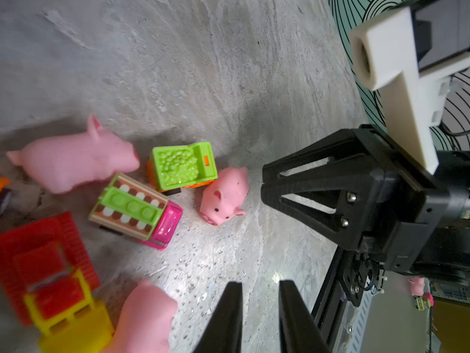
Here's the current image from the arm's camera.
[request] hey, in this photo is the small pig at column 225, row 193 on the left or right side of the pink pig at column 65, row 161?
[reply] Right.
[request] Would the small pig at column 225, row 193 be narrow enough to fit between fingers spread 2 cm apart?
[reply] No.
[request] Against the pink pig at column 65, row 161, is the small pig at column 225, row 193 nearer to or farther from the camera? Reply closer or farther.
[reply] Farther.
